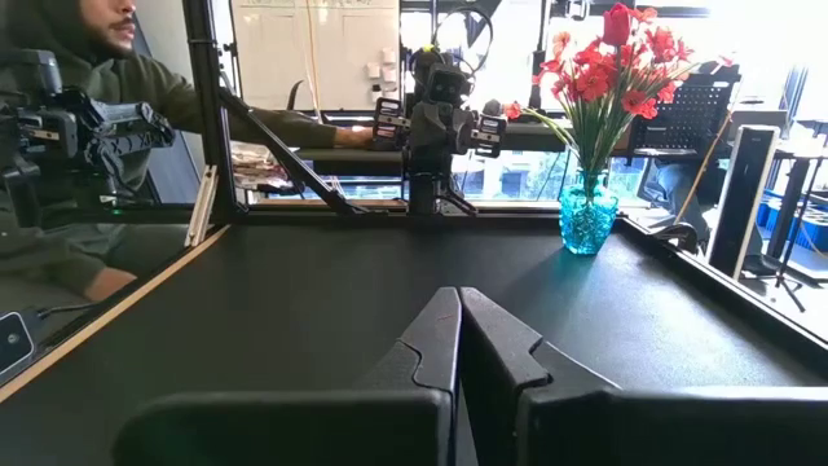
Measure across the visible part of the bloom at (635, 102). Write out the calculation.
Real size ≈ 4.5 cm
Opposite edges: (622, 98), (654, 108)
Size in pixels = √((654 − 622)² + (108 − 98)²) = 34 px
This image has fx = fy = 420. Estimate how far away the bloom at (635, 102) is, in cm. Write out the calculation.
Distance = focal length × real size ÷ size in pixels = 420 × 4.5 ÷ 34 = 55.6 cm
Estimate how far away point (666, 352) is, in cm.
41.0
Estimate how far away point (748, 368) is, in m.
0.389
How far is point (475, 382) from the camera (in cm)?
8.2
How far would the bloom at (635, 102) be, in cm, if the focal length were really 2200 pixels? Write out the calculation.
Distance = focal length × real size ÷ size in pixels = 2200 × 4.5 ÷ 34 = 291.2 cm
